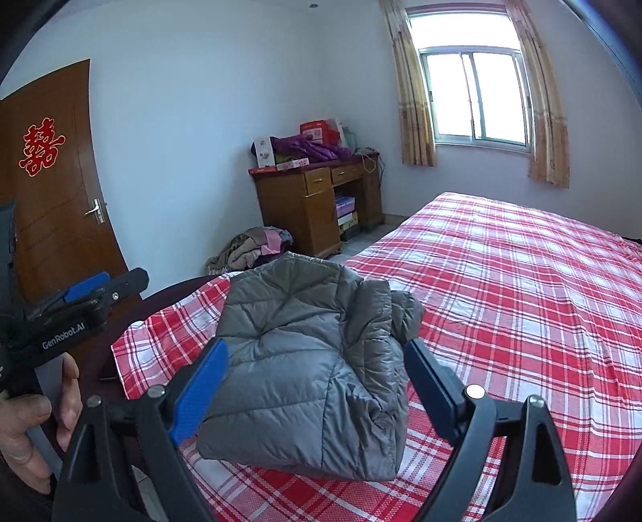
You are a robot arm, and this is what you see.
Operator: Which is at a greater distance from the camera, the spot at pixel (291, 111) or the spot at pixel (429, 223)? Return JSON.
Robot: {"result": "spot at pixel (291, 111)"}
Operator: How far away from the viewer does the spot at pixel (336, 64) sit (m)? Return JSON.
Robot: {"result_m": 1.92}
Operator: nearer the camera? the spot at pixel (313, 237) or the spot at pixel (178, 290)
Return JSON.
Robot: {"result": "spot at pixel (178, 290)"}
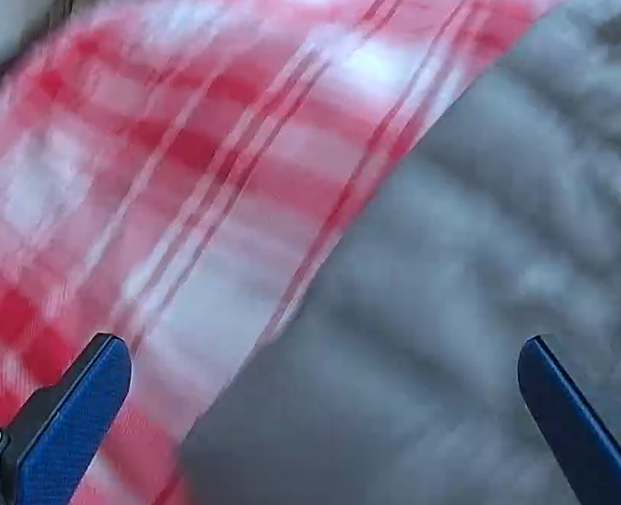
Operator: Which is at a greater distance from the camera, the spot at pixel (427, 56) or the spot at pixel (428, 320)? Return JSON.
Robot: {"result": "spot at pixel (427, 56)"}
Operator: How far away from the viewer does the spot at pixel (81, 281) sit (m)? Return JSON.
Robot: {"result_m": 0.21}
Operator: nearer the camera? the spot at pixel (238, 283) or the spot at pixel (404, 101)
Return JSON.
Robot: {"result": "spot at pixel (238, 283)"}
